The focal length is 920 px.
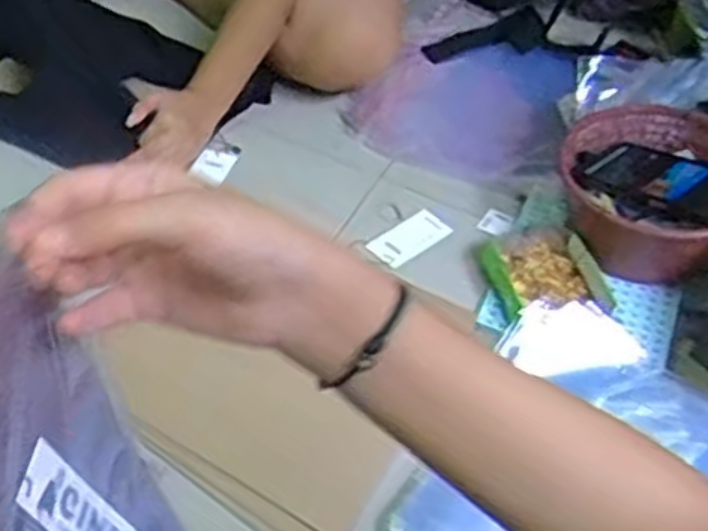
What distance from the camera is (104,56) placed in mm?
1046

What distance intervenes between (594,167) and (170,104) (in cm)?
42.7

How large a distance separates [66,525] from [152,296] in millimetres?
95

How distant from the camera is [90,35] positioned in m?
1.057

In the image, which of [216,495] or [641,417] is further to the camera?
[641,417]

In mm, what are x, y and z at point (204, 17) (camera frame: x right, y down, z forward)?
(-194, -323, 1173)

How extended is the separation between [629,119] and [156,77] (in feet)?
1.722

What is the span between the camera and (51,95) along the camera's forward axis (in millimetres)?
1045

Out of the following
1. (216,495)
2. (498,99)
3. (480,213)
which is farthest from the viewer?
(498,99)

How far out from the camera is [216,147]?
0.997m

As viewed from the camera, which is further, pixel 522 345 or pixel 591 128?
pixel 591 128

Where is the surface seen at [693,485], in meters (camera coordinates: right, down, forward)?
(0.131, 0.085, 0.380)

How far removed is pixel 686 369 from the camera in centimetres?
84.0

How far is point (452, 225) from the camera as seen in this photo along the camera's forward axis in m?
0.960

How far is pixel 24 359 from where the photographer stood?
322 mm

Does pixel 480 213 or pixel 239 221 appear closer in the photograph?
pixel 239 221

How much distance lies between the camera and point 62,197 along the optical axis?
332 mm

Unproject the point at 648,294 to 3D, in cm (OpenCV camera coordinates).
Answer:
(26.8, 2.6, 88.8)

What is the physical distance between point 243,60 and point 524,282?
1.370 ft

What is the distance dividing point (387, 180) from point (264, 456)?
38.3cm

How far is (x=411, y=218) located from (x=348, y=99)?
183mm

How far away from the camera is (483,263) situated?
90.5 centimetres

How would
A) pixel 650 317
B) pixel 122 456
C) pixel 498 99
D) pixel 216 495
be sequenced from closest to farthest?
pixel 122 456 → pixel 216 495 → pixel 650 317 → pixel 498 99
